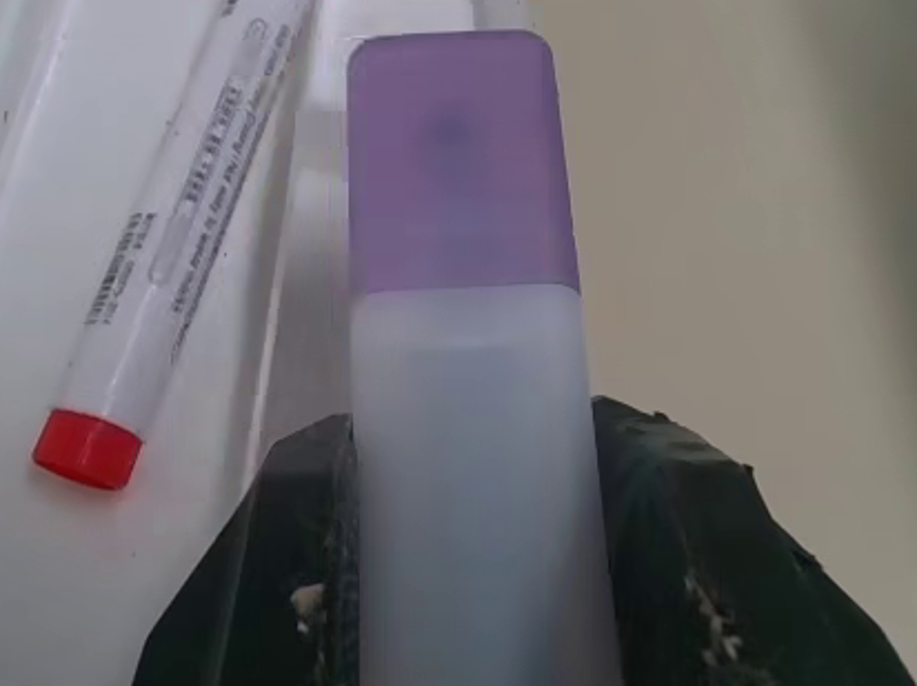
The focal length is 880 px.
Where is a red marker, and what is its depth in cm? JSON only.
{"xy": [158, 271], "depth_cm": 12.4}
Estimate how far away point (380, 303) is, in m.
0.100
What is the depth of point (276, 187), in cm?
14.9
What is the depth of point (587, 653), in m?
0.083
